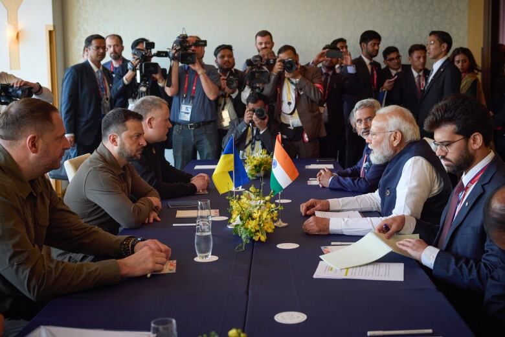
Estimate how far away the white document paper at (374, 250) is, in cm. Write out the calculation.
Edge pixels: (319, 256), (418, 238)
True span ≈ 38.9 cm
Span in pixels = sqrt((418 - 319)^2 + (256 - 238)^2) = 101 px
Focal length ≈ 580 px
Depth = focal length * true span / span in pixels = 580 * 38.9 / 101 = 223.4 cm
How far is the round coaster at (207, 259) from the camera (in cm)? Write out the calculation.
Edge pixels: (194, 260), (218, 257)
True span ≈ 9.7 cm
Span in pixels = sqrt((218 - 194)^2 + (260 - 257)^2) = 24 px
Depth = focal length * true span / span in pixels = 580 * 9.7 / 24 = 234.4 cm
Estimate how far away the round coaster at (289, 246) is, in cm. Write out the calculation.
Edge pixels: (276, 246), (299, 246)
True span ≈ 9.7 cm
Span in pixels = 299 - 276 = 23 px
Depth = focal length * true span / span in pixels = 580 * 9.7 / 23 = 244.6 cm
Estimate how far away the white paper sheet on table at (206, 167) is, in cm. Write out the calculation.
Edge pixels: (194, 167), (216, 167)
True span ≈ 19.3 cm
Span in pixels = 216 - 194 = 22 px
Depth = focal length * true span / span in pixels = 580 * 19.3 / 22 = 508.8 cm
